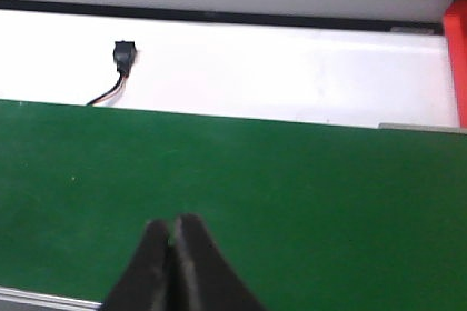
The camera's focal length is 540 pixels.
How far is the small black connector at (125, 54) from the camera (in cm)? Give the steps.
True size ≈ 3.5 cm
Opposite edges: (125, 41), (125, 76)
Apparent size = 76 − 41 = 35 px
Distance from the camera = focal length × true size ÷ apparent size = 540 × 3.5 ÷ 35 = 54.0 cm
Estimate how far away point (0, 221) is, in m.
0.357
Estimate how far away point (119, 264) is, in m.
0.331
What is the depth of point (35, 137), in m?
0.396
